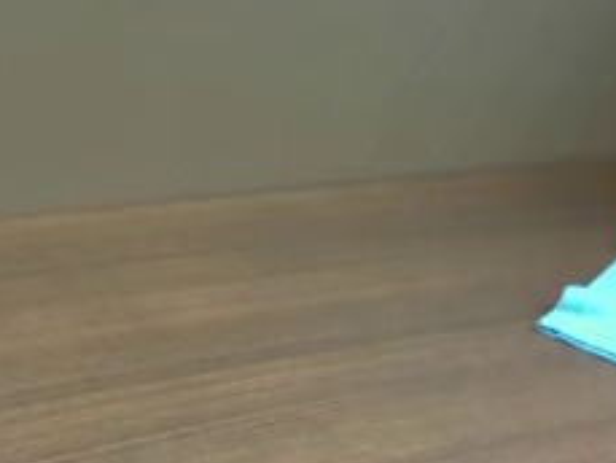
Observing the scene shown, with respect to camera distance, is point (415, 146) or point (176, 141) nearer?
point (176, 141)

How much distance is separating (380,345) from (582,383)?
0.108 meters

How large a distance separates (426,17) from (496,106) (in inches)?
4.67

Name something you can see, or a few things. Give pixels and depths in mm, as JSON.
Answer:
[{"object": "plain wall", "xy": [125, 6], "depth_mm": 597}]

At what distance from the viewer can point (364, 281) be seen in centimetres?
59.2

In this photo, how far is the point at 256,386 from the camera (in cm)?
45.8

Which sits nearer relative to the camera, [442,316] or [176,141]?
[442,316]

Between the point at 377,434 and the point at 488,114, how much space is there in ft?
1.432

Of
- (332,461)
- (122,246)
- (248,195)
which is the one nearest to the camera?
(332,461)

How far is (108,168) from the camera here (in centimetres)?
63.9

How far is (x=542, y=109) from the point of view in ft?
2.737

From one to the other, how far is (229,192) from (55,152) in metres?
0.151

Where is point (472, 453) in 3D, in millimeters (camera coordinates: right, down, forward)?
(76, 106, 431)

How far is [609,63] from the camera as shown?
2.789 feet

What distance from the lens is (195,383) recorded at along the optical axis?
1.483ft

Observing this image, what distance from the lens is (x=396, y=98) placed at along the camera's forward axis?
0.747 metres

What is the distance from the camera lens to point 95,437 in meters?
0.398

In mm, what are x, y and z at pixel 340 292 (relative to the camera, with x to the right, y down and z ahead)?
(18, 39, 571)
